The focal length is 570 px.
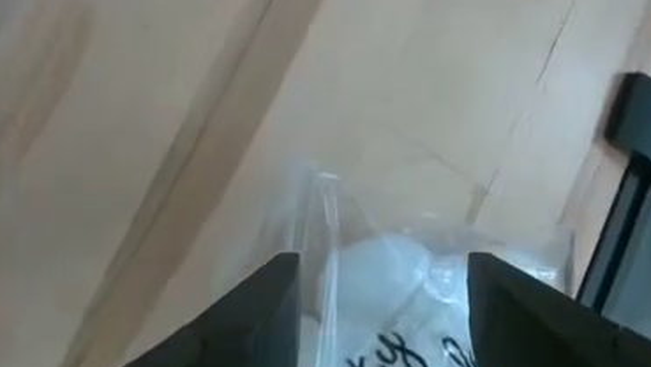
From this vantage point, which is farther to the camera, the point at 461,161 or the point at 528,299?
the point at 461,161

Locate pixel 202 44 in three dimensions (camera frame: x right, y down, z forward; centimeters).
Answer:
(-2.7, -3.0, 12.6)

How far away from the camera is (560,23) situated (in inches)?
6.88

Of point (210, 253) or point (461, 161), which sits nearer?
point (210, 253)

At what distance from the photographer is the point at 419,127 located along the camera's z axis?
0.155 m

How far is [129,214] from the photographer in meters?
0.123

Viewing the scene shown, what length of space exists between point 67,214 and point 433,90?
9.6 cm

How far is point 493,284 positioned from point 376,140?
67 millimetres

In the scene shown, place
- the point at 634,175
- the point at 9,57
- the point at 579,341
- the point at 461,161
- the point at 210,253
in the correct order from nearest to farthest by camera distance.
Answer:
the point at 579,341, the point at 9,57, the point at 210,253, the point at 461,161, the point at 634,175

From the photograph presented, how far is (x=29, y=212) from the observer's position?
115mm

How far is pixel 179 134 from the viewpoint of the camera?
0.126 meters

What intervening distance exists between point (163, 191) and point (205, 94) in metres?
0.023

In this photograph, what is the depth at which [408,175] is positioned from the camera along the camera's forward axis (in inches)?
6.10

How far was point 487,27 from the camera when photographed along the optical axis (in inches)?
6.37

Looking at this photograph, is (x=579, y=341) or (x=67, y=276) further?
(x=67, y=276)

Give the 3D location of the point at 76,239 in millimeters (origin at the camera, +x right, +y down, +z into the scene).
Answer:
(-51, 11, 119)

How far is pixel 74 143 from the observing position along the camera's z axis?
0.383 feet

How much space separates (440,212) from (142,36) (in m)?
0.091

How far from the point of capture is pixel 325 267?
0.481ft

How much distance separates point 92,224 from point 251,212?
0.035 m

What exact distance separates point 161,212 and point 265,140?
0.095 feet

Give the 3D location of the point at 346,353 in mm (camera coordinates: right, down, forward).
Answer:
(5, 44, 146)

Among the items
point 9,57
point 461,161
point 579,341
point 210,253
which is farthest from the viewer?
point 461,161
